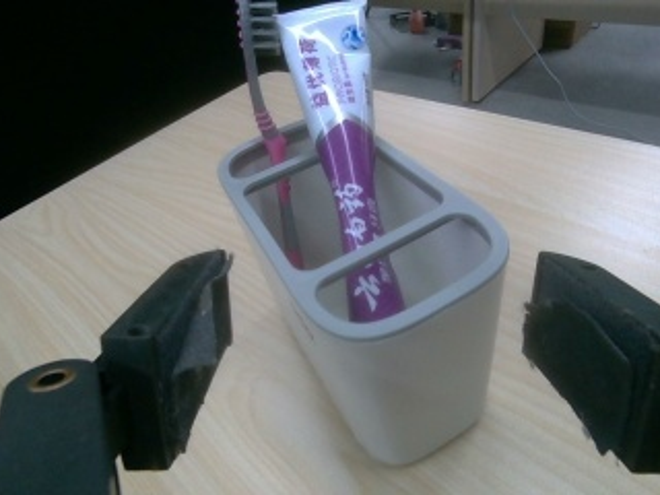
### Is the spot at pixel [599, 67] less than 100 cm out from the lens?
No.

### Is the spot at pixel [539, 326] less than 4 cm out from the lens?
No.

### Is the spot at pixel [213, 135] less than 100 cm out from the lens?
Yes.

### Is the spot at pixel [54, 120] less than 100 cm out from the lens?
Yes.

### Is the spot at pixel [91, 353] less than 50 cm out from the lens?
Yes.

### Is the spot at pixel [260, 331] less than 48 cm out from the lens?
Yes.

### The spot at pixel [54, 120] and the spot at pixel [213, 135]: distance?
22.0 cm.

